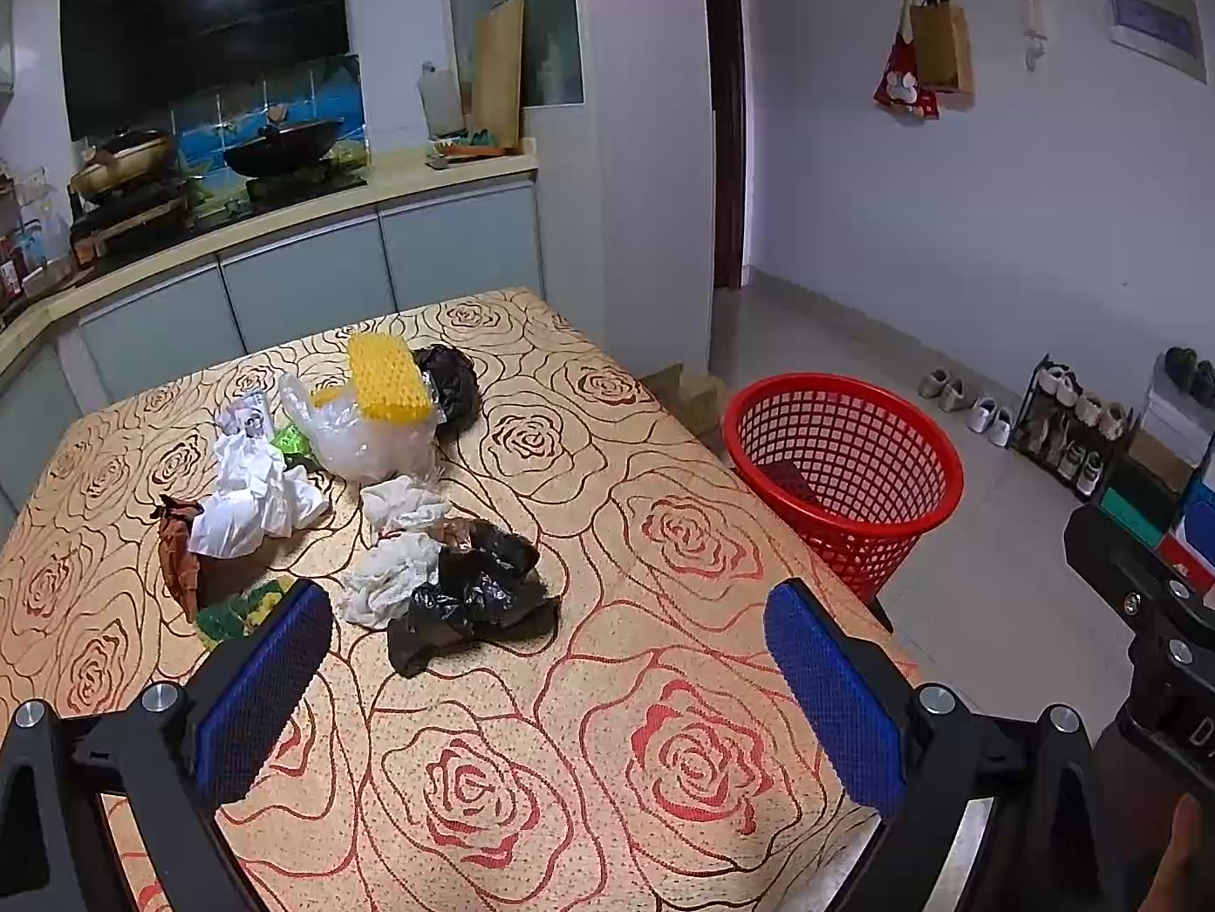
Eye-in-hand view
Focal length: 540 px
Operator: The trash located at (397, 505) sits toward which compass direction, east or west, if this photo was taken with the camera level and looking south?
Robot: east
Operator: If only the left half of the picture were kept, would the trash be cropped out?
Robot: no
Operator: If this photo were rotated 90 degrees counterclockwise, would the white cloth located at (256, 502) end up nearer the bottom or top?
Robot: bottom
